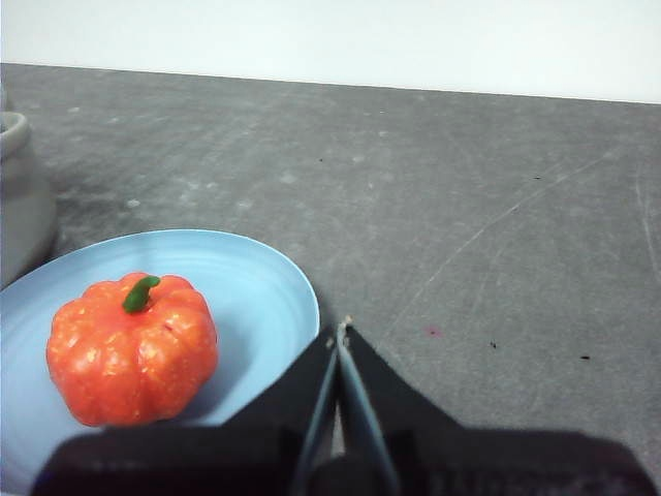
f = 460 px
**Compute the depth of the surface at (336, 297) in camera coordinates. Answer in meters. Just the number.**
0.323

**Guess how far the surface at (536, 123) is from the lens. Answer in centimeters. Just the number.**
59.8

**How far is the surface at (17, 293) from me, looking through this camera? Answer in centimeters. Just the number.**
28.9

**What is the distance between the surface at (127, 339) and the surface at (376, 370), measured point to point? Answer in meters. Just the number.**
0.153

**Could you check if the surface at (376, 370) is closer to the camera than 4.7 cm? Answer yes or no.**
no

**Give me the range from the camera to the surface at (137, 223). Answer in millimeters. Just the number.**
398

